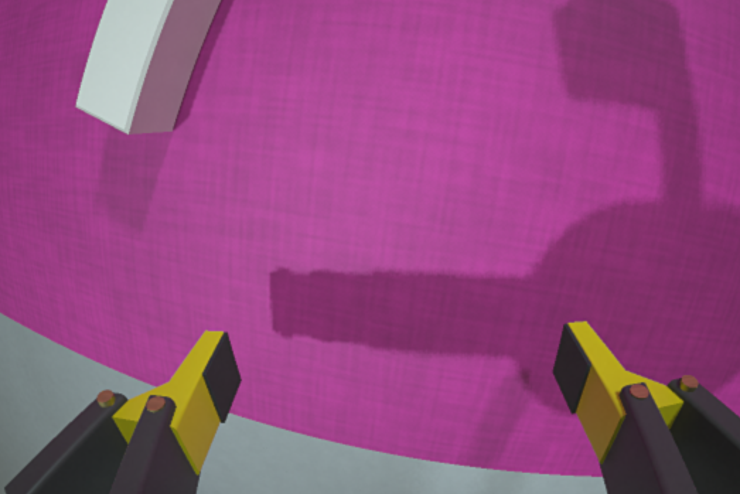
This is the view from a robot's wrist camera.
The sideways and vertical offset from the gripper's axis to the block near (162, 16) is 65 mm left and 95 mm up.
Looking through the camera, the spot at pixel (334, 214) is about 126 mm away.
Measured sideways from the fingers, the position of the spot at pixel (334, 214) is 18 mm left.
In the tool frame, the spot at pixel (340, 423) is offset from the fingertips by 21 mm left, 49 mm down and 19 mm forward.
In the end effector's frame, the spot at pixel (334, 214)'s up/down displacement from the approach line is 30 mm up.
